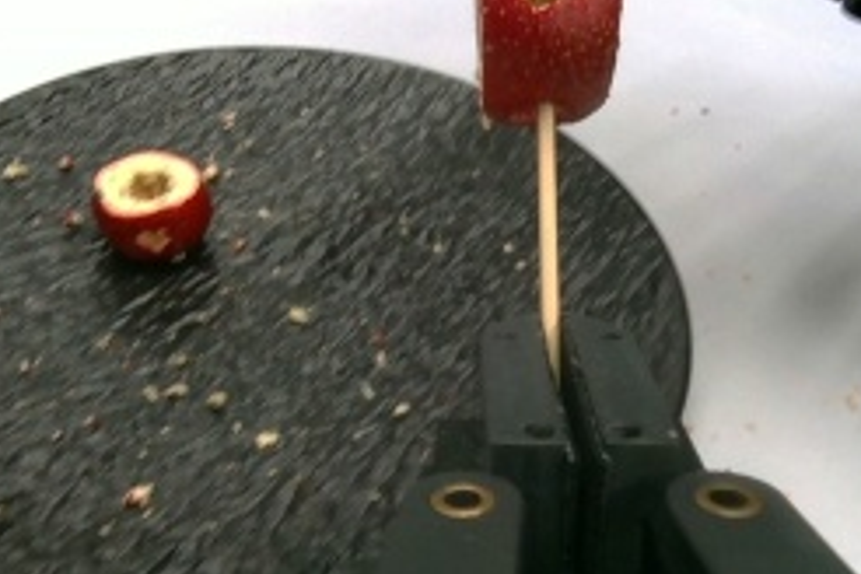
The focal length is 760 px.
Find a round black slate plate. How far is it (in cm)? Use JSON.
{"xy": [22, 362], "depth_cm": 17.1}
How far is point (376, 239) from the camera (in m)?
0.225
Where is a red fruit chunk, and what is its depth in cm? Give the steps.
Location: (148, 197)
Edge pixels: (127, 155), (177, 255)
Size in pixels = √((177 − 127)² + (255 − 155)²) = 112 px
True size ≈ 3.1 cm
Distance = focal length × true size / size in pixels = 760 × 3.1 / 112 = 21.0 cm
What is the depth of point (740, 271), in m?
0.257
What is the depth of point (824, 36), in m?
0.404
